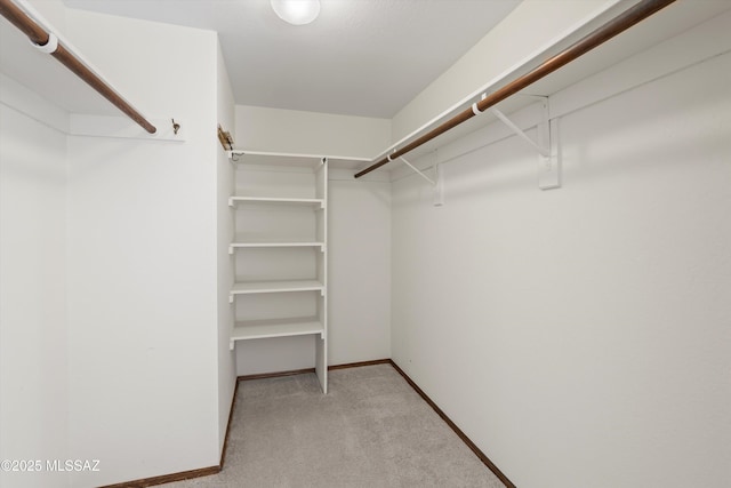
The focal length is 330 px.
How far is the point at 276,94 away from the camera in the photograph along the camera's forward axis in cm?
276

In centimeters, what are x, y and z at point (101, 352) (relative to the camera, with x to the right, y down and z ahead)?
(-141, 58, 177)

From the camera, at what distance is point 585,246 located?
1348mm

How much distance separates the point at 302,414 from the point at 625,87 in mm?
2667

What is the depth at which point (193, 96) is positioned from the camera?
1.86 meters

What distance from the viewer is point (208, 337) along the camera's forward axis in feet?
6.28

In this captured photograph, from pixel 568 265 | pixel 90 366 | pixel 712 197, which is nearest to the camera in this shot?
pixel 712 197

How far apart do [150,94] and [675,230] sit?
2.40 meters

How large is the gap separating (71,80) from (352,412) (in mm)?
2524

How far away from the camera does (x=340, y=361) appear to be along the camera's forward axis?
3.36m

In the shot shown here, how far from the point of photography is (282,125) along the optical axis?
3.11 meters

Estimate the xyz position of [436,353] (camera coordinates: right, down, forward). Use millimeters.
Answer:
(550, 845, 2555)

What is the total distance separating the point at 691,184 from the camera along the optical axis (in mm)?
1004

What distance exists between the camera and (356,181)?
132 inches

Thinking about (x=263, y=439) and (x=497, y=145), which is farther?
(x=263, y=439)

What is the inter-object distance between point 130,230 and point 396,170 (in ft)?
7.41

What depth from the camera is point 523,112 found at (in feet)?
5.42

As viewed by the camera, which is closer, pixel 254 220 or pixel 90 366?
pixel 90 366

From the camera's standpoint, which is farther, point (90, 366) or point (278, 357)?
point (278, 357)

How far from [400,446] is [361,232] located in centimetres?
191

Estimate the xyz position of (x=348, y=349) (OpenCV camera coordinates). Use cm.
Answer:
(-17, 107, 338)

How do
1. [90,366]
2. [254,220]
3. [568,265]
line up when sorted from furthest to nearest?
[254,220], [90,366], [568,265]

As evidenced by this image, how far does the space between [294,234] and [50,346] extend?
6.15ft
